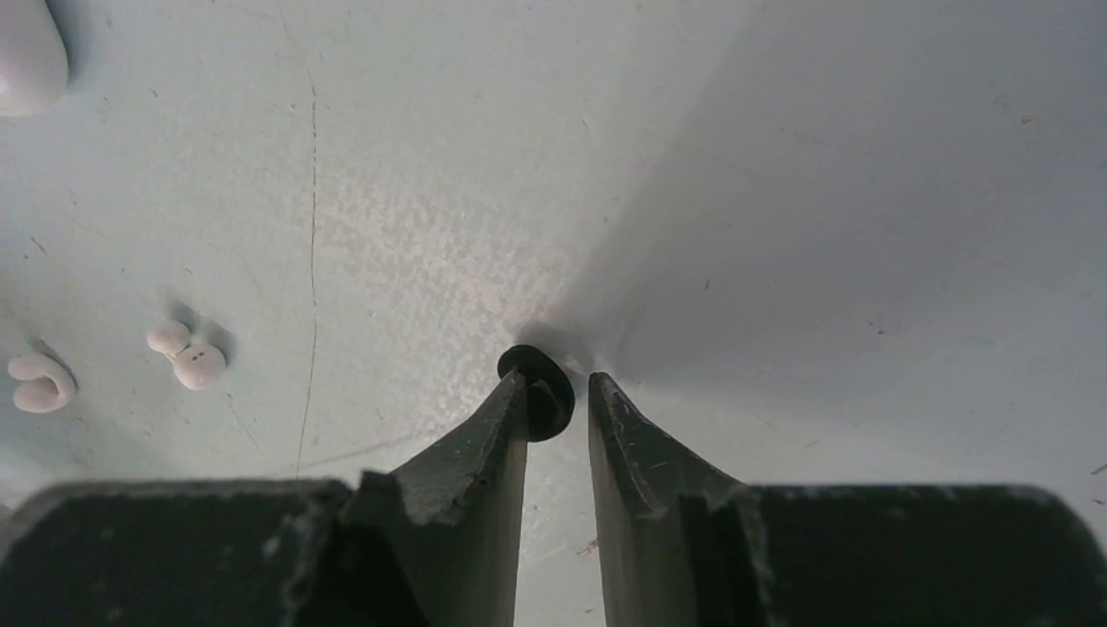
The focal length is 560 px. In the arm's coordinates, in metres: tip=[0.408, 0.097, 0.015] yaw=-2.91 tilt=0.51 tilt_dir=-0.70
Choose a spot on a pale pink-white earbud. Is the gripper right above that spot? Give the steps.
Pale pink-white earbud: at (43, 395)
Going straight down, the gripper lands at: (556, 380)
Error right in the image ≈ -0.237 m
Error up in the image ≈ -0.056 m
Image right, in the arm's axes = (cos(yaw), sin(yaw)) = (cos(-2.91), sin(-2.91)) = (-0.973, -0.230)
Image up, in the arm's axes = (-sin(yaw), cos(yaw)) = (0.230, -0.973)
Move = error right * image right + error up * image up = -0.237 * (-0.973, -0.230) + (-0.056) * (0.230, -0.973) = (0.218, 0.109) m
Target = tip + move = (0.408, 0.097) + (0.218, 0.109) = (0.626, 0.206) m
Length of the move = sqrt(0.218^2 + 0.109^2) = 0.244 m
Lined up (within 0.02 m)? 0.244 >= 0.02, so no
